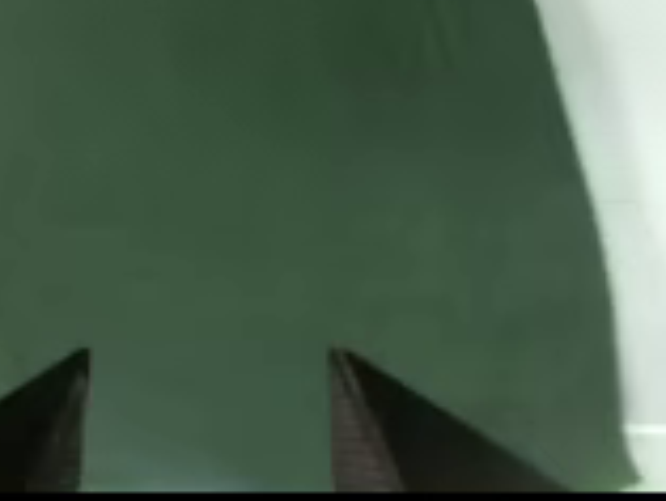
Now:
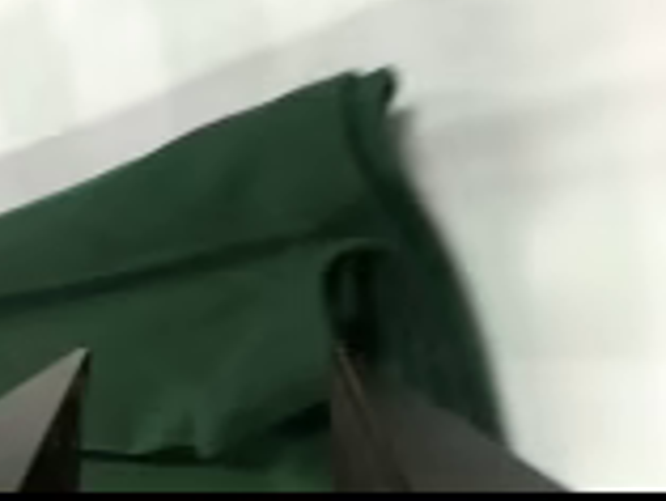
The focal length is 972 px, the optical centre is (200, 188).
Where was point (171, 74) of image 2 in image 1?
out of view
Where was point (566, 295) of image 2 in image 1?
out of view
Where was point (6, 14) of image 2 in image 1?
out of view
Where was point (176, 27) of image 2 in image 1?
out of view
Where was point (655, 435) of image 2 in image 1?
out of view
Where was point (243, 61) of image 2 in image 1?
out of view
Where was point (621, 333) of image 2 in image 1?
out of view
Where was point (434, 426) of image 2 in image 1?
on the gripper
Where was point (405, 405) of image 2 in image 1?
on the gripper
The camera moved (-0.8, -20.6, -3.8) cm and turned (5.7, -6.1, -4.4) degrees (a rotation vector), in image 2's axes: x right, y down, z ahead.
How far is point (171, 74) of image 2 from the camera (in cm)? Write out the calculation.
Match in image 1: out of view, so can't triangulate
Estimated depth ~ 26.4 cm
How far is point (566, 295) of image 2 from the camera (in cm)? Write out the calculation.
Match in image 1: out of view, so can't triangulate
Estimated depth ~ 20.3 cm
